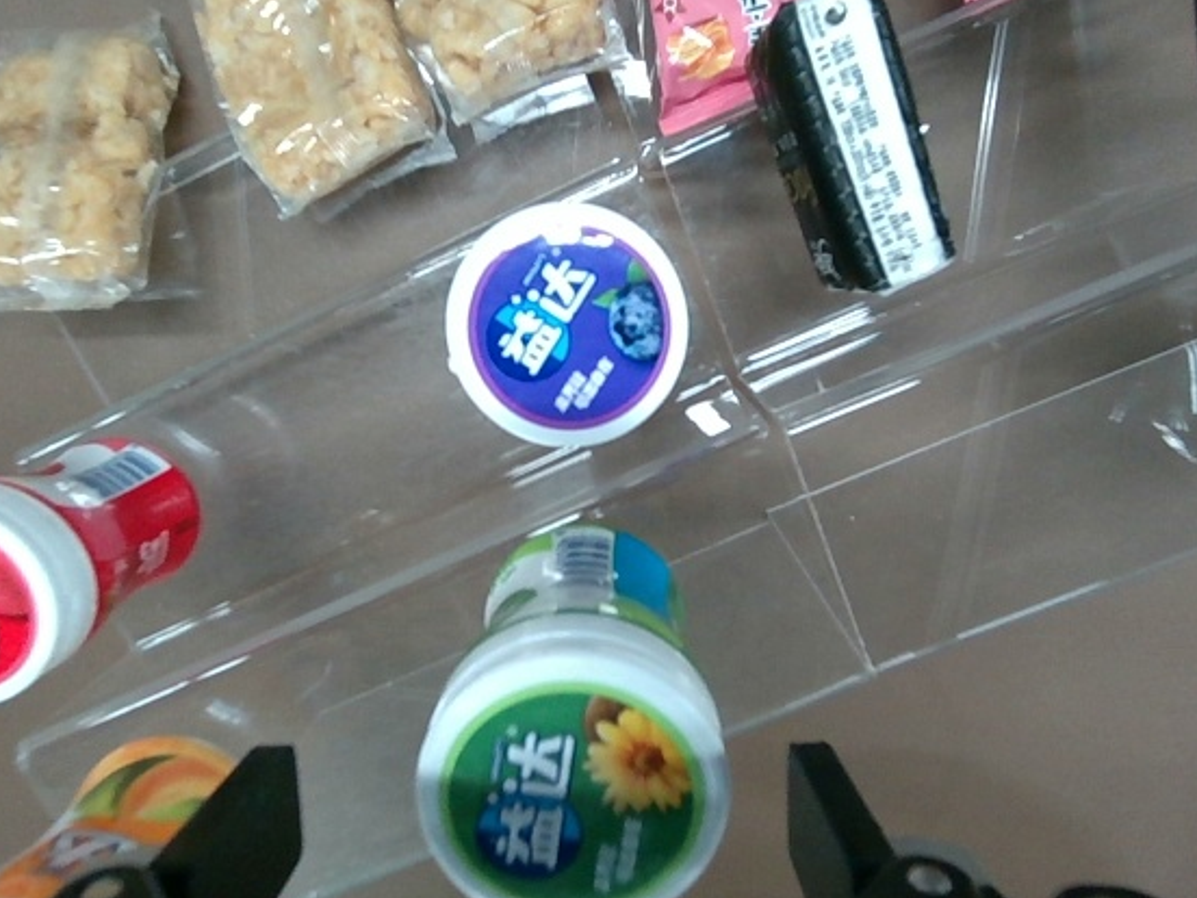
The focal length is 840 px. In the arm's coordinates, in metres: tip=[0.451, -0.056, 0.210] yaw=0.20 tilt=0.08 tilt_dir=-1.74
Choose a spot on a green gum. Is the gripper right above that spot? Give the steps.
Green gum: pixel (575, 764)
Where the gripper would land: (551, 752)
Offset right in the picture ≈ 0.005 m
Offset up in the picture ≈ 0.006 m
Picture right, in the arm's axes = (cos(yaw), sin(yaw)) = (cos(0.20), sin(0.20)) = (0.980, 0.199)
Picture up, in the arm's axes = (-sin(yaw), cos(yaw)) = (-0.199, 0.980)
Move = offset right × picture right + offset up × picture up = 0.005 × (0.980, 0.199) + 0.006 × (-0.199, 0.980) = (0.004, 0.007) m
Goal = tip + move = (0.451, -0.056) + (0.004, 0.007) = (0.455, -0.049) m
Distance to move = √(0.004² + 0.007²) = 0.008 m
Lined up (within 0.02 m)? 0.008 < 0.02, so yes
